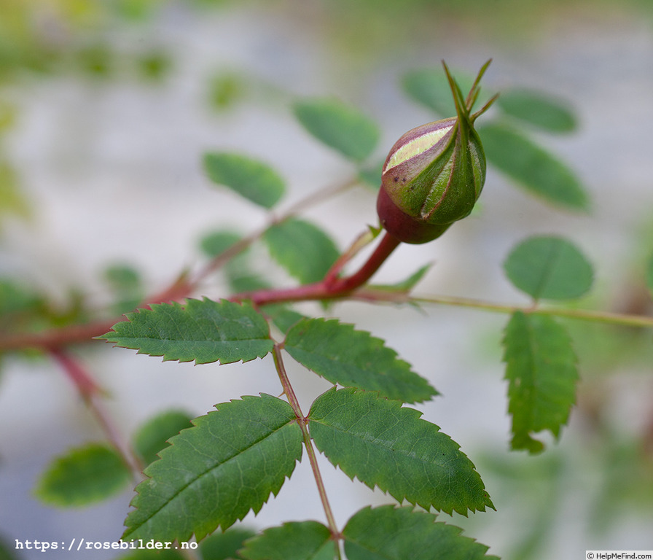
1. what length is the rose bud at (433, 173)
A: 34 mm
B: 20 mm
B
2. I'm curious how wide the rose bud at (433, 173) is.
10 mm
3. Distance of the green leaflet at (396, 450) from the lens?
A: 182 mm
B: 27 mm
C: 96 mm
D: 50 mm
C
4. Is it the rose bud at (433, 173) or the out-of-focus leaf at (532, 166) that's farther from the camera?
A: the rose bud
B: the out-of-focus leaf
B
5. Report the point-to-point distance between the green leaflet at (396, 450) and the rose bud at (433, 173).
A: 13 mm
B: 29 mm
B
